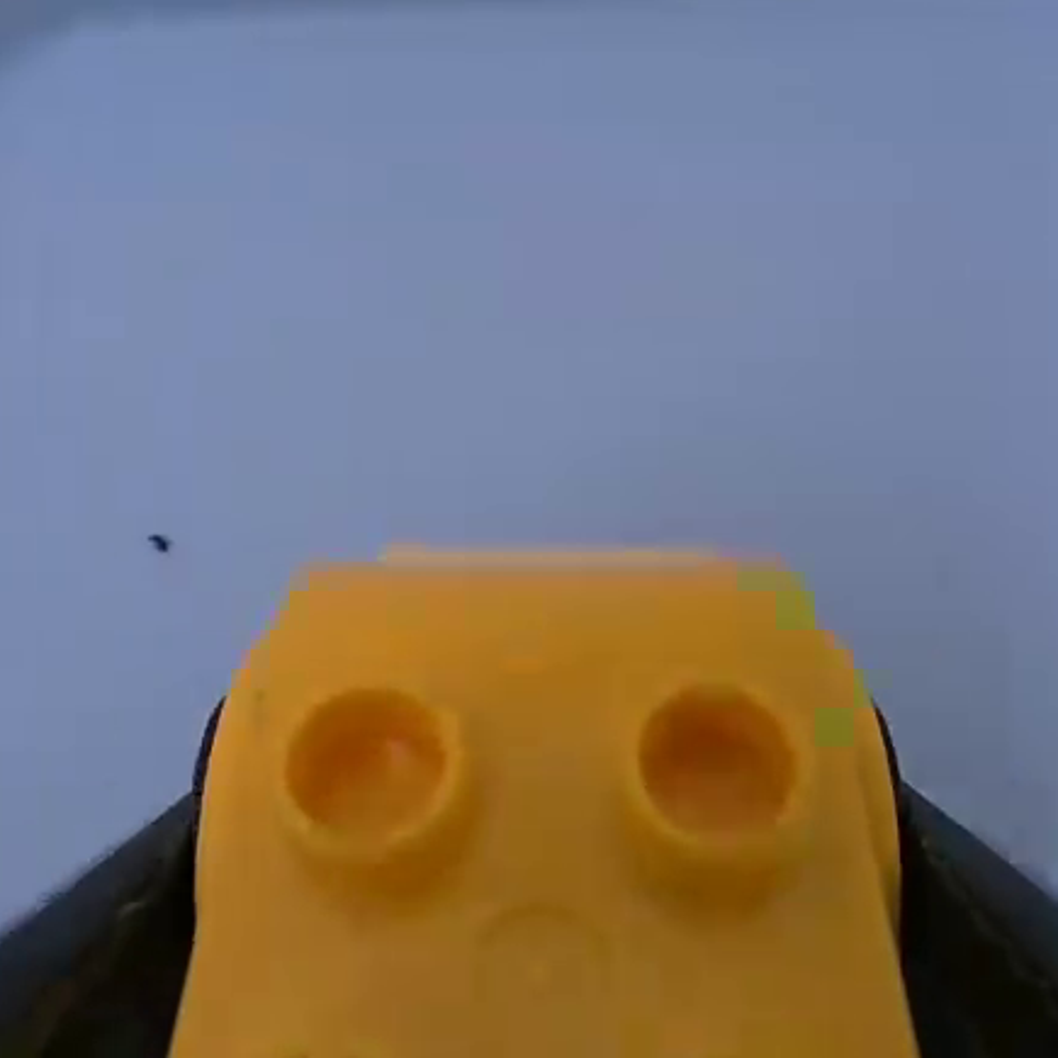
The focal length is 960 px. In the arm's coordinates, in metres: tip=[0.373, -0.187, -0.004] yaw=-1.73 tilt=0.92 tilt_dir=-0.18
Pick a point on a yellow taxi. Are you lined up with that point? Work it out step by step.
Yellow taxi: pixel (546, 949)
Going straight down, the gripper lands at: (552, 835)
Error right in the image ≈ -0.001 m
Error up in the image ≈ -0.010 m
Image right, in the arm's axes = (cos(yaw), sin(yaw)) = (cos(-1.73), sin(-1.73)) = (-0.159, -0.987)
Image up, in the arm's axes = (-sin(yaw), cos(yaw)) = (0.987, -0.159)
Move = error right × image right + error up × image up = -0.001 × (-0.159, -0.987) + (-0.010) × (0.987, -0.159) = (-0.010, 0.003) m
Goal = tip + move = (0.373, -0.187) + (-0.010, 0.003) = (0.363, -0.184) m
Length of the move = √((-0.010)² + 0.003²) = 0.010 m
Lined up (within 0.02 m)? 0.010 < 0.02, so yes
